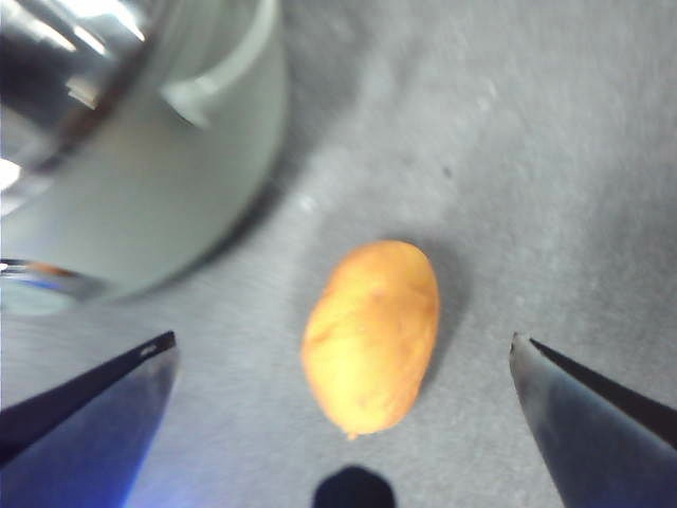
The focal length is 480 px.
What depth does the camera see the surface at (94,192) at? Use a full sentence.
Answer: Relative to the camera, the surface at (94,192) sits at a depth of 0.196 metres.
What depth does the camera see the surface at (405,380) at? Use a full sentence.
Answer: Relative to the camera, the surface at (405,380) sits at a depth of 0.212 metres.
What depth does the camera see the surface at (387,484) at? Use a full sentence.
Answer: Relative to the camera, the surface at (387,484) sits at a depth of 0.247 metres.
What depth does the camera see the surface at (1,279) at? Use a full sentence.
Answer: Relative to the camera, the surface at (1,279) sits at a depth of 0.208 metres.
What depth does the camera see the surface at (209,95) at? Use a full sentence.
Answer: Relative to the camera, the surface at (209,95) sits at a depth of 0.192 metres.
